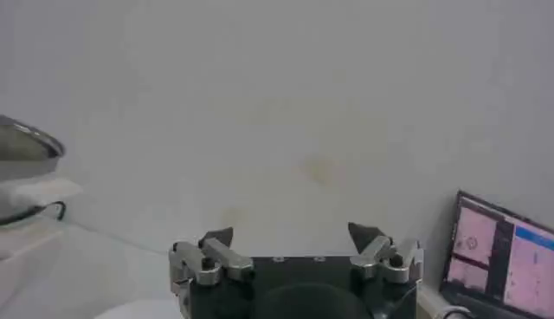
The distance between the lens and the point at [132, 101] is 635mm.
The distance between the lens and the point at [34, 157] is 433mm.
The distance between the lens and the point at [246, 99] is 650mm.
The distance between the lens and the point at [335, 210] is 701mm.
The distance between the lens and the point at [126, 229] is 654mm.
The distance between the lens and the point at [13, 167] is 301mm.
